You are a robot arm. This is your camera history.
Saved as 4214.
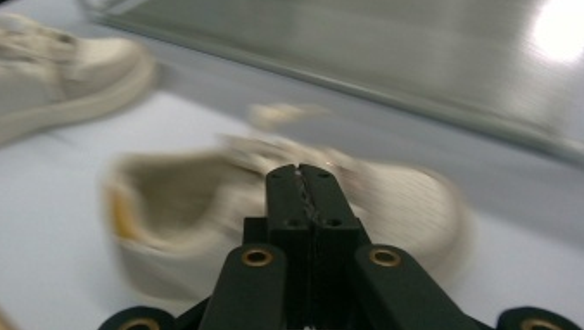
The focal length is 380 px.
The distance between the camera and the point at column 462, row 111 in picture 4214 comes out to 0.255 m.
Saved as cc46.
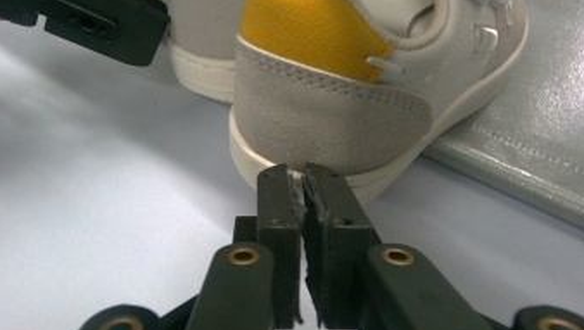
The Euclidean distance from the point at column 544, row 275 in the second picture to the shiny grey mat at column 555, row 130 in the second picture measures 0.065 m.
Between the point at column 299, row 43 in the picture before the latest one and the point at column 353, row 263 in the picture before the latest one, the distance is 0.296 m.
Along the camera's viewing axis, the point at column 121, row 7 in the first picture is 0.424 m out.
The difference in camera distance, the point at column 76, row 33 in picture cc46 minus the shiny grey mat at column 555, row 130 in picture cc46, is -0.025 m.
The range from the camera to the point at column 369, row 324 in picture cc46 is 0.070 m.
